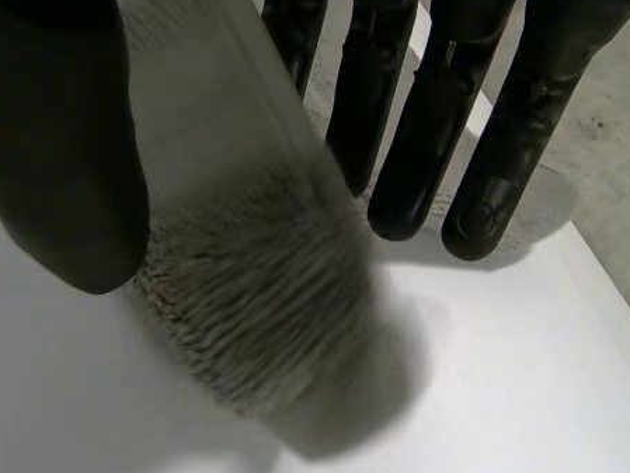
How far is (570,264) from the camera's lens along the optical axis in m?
0.51

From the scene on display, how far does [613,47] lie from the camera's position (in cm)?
59.3

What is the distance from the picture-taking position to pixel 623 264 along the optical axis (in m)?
0.60

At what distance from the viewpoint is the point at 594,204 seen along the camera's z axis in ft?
2.01

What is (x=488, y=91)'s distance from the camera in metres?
0.66

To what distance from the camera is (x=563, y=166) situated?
2.058 ft

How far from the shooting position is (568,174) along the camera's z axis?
0.62 m
